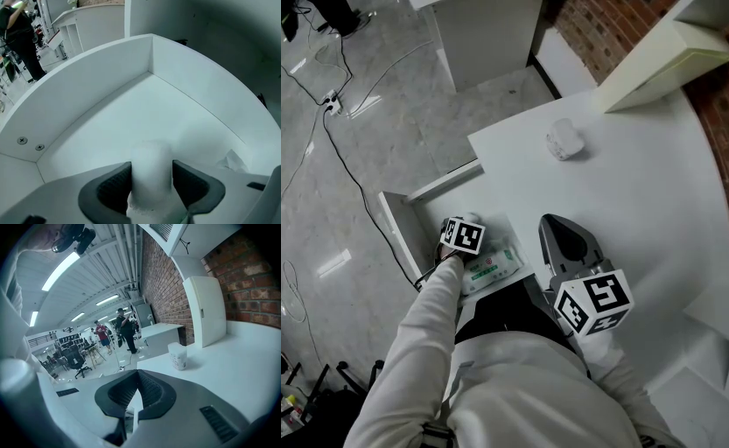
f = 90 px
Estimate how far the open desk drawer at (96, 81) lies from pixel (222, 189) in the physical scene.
167 mm
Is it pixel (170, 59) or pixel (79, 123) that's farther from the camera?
pixel (170, 59)
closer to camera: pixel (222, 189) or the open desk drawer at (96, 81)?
pixel (222, 189)
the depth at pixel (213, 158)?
102 mm
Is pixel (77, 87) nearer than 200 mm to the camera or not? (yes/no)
yes
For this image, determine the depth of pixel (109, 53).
108 mm
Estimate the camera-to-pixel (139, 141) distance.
119 mm
